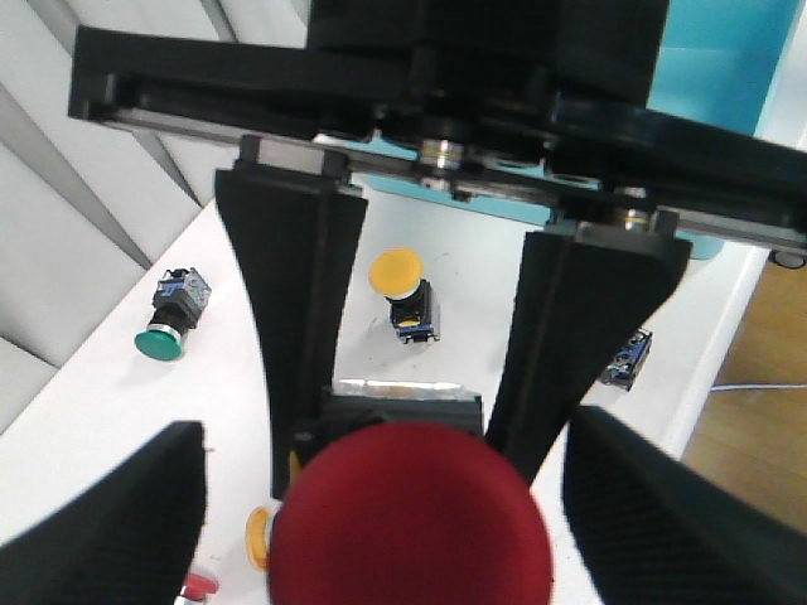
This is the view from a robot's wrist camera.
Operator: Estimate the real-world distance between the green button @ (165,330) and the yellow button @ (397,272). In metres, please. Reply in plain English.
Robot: Between the green button @ (165,330) and the yellow button @ (397,272), the distance is 0.208 metres.
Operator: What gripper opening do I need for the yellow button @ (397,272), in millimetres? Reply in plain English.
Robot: To fit around the yellow button @ (397,272), the fingers should spread 36 millimetres.
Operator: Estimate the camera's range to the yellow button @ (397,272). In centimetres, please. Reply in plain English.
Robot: The estimated depth of the yellow button @ (397,272) from the camera is 41.1 centimetres.
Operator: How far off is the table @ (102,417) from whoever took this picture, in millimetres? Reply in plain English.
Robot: The z-distance from the camera to the table @ (102,417) is 504 millimetres.
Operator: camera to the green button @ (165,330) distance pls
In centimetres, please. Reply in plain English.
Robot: The green button @ (165,330) is at a depth of 49.3 centimetres.
